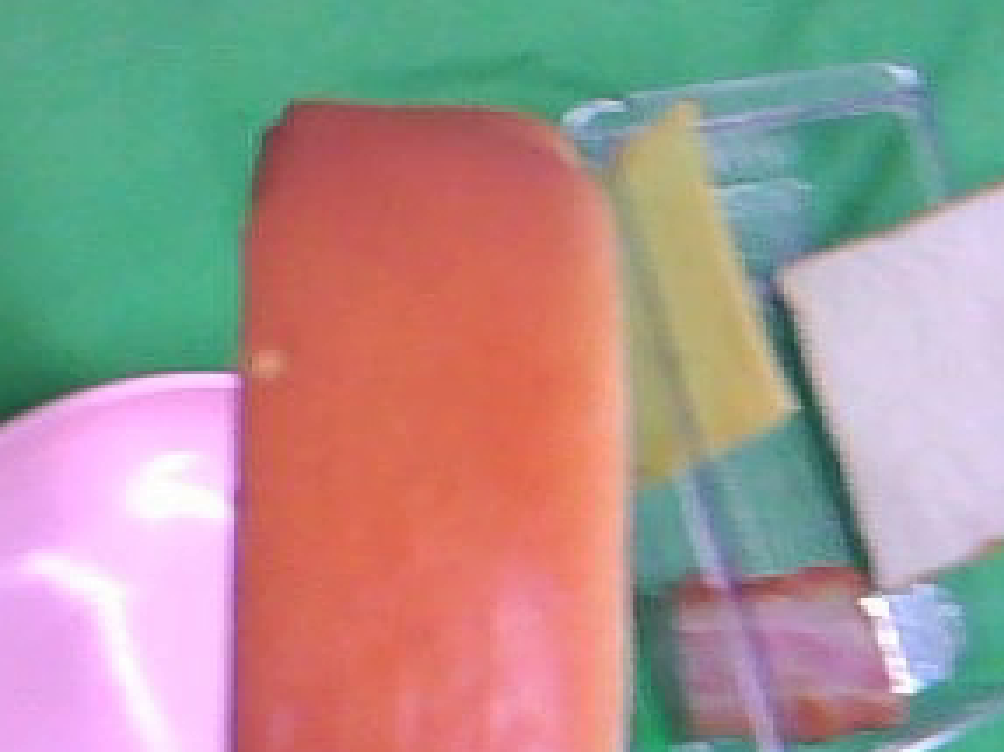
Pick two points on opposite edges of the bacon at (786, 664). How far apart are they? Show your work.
Actual span ≈ 4.4 cm
Edge pixels: (778, 574), (793, 741)
Apparent span = √((793 - 778)² + (741 - 574)²) = 168 px
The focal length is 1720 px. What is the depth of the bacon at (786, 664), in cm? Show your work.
Depth = focal length · actual span / apparent span = 1720 · 4.4 / 168 = 45.0 cm
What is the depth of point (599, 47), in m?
0.53
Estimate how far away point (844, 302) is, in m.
0.53
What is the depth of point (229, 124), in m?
0.46
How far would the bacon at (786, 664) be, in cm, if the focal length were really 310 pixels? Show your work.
Depth = focal length · actual span / apparent span = 310 · 4.4 / 168 = 8.1 cm
